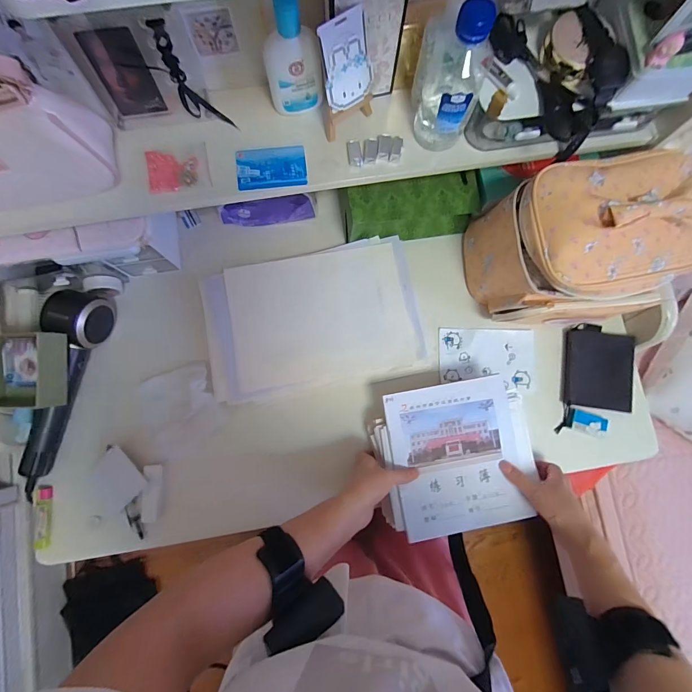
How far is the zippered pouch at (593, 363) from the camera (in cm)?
56.5
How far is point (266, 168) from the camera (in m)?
0.444
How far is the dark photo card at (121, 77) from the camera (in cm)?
39.8
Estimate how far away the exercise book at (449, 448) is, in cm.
48.1
